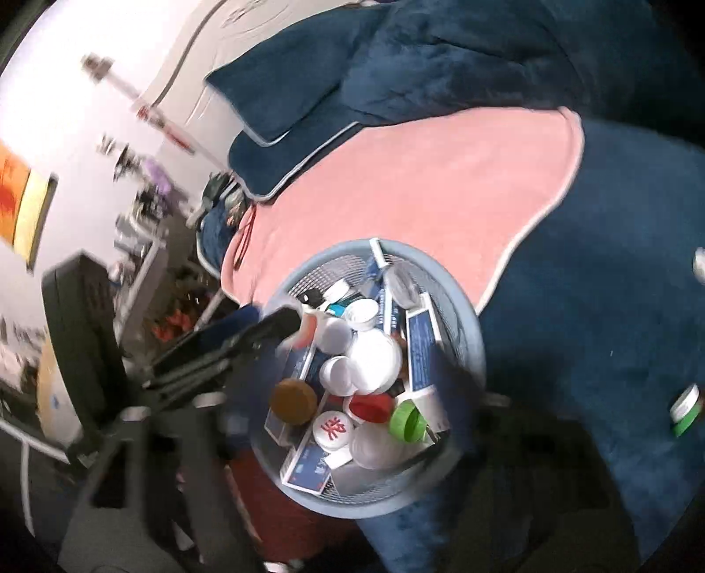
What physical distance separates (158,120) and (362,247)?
0.767 m

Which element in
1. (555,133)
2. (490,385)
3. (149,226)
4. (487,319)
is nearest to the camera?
(490,385)

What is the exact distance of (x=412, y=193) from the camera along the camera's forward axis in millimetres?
328

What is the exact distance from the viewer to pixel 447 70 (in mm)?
323

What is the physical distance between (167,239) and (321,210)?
57.3cm

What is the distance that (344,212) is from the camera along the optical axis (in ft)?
1.285

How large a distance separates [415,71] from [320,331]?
1.543 feet

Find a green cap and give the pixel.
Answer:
(408,422)

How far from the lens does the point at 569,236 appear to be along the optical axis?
18.3 cm

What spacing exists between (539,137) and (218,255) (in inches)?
27.96

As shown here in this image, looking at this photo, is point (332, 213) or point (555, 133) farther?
point (332, 213)

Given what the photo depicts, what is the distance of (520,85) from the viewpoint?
258 millimetres

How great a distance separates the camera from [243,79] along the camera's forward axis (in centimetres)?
52.7

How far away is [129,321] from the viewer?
60.8 cm

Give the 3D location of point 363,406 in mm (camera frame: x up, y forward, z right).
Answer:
(-80, 169, 11)

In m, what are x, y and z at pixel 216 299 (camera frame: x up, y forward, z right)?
(-0.039, 0.746, -0.394)

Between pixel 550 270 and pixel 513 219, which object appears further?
pixel 513 219

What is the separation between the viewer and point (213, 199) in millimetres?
672
